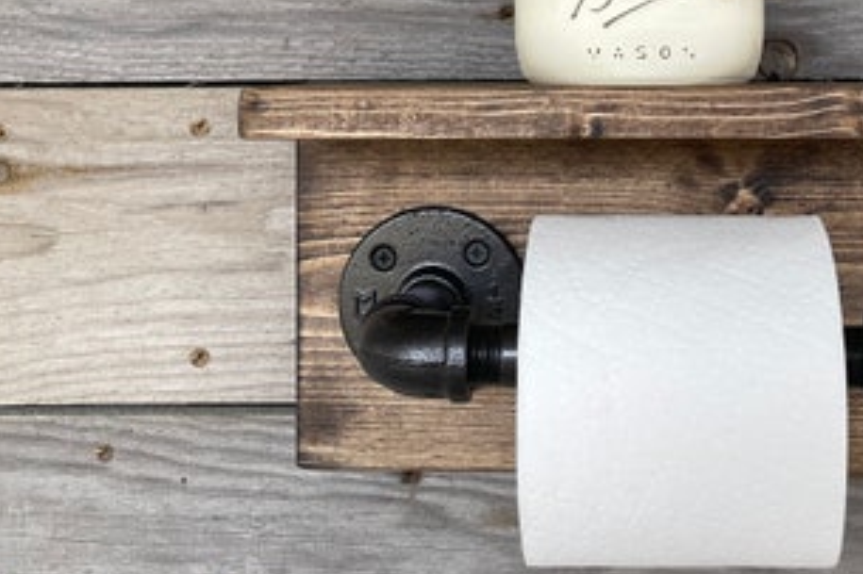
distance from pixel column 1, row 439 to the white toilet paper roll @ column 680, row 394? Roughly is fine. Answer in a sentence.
distance from pixel column 1, row 439 to the white toilet paper roll @ column 680, row 394 is roughly 306 mm

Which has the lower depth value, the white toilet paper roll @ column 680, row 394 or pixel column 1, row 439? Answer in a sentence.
Depth-wise, of the white toilet paper roll @ column 680, row 394 and pixel column 1, row 439, the nearer is the white toilet paper roll @ column 680, row 394.

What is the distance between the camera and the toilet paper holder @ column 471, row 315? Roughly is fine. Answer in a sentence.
The camera sees the toilet paper holder @ column 471, row 315 at a depth of 689 mm.

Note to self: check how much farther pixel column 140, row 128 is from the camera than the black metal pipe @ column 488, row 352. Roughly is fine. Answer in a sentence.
Along the optical axis, pixel column 140, row 128 is offset behind the black metal pipe @ column 488, row 352 by 120 mm.

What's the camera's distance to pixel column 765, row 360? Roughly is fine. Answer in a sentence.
Pixel column 765, row 360 has a depth from the camera of 627 mm.

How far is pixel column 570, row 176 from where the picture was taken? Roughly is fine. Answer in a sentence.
The range from the camera to pixel column 570, row 176 is 728 mm.

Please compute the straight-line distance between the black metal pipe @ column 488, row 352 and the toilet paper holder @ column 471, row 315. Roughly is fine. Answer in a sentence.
The 3D distance between the black metal pipe @ column 488, row 352 and the toilet paper holder @ column 471, row 315 comes to 30 mm.

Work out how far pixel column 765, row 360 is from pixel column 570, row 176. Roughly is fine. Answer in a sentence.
A string stretched from pixel column 765, row 360 to pixel column 570, row 176 would measure 129 mm.

